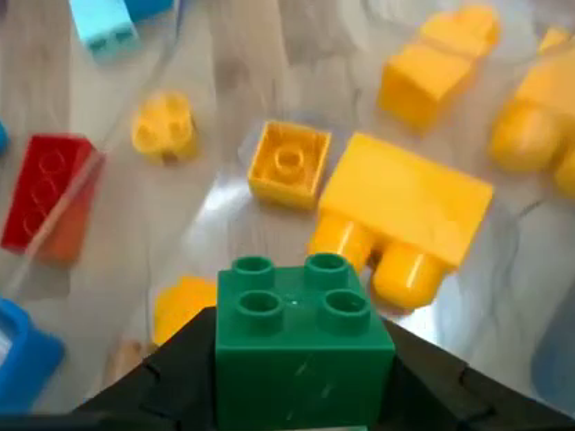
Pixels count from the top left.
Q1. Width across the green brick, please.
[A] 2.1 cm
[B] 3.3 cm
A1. B

